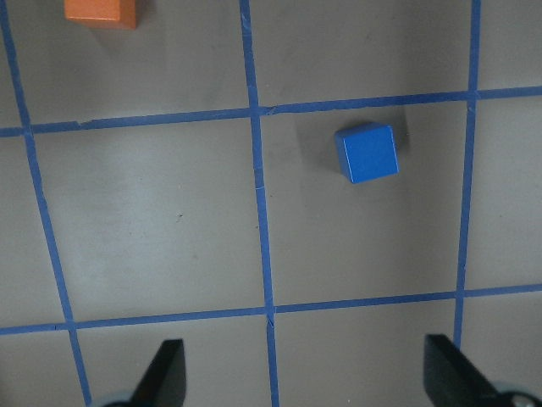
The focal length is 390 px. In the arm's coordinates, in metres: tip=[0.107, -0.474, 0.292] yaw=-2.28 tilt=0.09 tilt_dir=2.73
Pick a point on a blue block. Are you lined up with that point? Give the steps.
Blue block: pixel (366, 146)
Spot straight below the gripper: (276, 203)
Error right in the picture ≈ 0.088 m
Error up in the picture ≈ 0.066 m
Picture right, in the arm's axes = (cos(yaw), sin(yaw)) = (cos(-2.28), sin(-2.28)) = (-0.651, -0.759)
Picture up, in the arm's axes = (-sin(yaw), cos(yaw)) = (0.759, -0.651)
Move = error right × picture right + error up × picture up = 0.088 × (-0.651, -0.759) + 0.066 × (0.759, -0.651) = (-0.007, -0.110) m
Target = tip + move = (0.107, -0.474) + (-0.007, -0.110) = (0.100, -0.584) m
Distance to move = √((-0.007)² + (-0.110)²) = 0.110 m
Lined up (within 0.02 m)? 0.110 ≥ 0.02, so no
